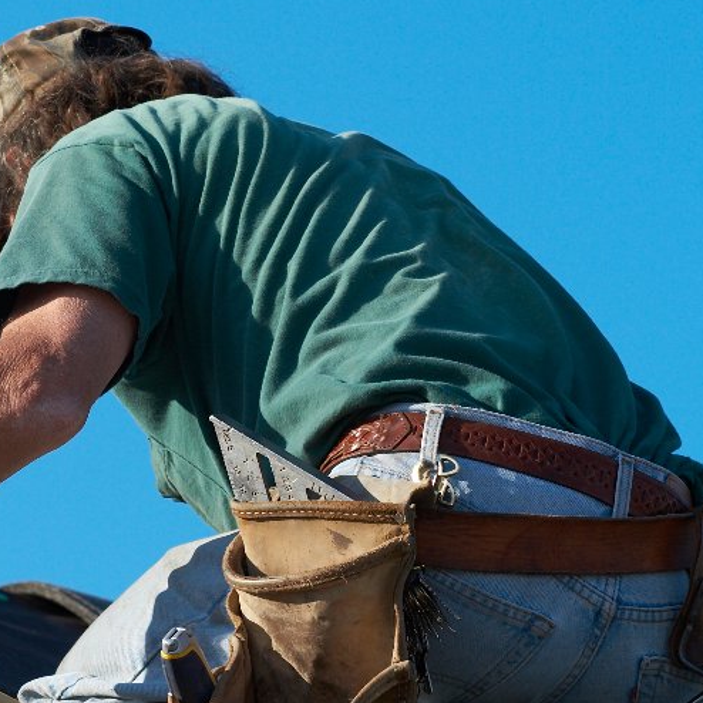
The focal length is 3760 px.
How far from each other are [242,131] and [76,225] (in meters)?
0.61

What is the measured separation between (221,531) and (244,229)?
1.00 meters

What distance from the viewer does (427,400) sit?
630 centimetres

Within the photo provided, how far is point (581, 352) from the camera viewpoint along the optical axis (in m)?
7.08

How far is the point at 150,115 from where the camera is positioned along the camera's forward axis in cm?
709

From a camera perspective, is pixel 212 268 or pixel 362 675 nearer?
pixel 362 675

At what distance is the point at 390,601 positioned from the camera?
548cm

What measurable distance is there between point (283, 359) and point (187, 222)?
1.26 feet

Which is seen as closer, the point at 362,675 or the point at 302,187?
the point at 362,675

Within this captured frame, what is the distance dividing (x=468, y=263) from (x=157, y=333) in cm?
59

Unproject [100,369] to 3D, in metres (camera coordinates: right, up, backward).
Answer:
(-0.42, -0.03, -6.23)

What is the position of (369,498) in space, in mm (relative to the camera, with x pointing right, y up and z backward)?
(28, -232, -5931)

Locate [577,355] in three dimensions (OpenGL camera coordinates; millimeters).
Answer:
(420, -7, -7011)

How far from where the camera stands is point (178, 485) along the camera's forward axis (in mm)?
7767

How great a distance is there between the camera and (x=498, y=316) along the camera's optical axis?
6765 mm

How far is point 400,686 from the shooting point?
540cm

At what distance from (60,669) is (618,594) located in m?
0.97

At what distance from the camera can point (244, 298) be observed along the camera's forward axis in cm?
678

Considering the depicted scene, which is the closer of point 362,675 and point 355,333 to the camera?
point 362,675

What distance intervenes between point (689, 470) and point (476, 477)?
908mm

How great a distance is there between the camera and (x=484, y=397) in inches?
249
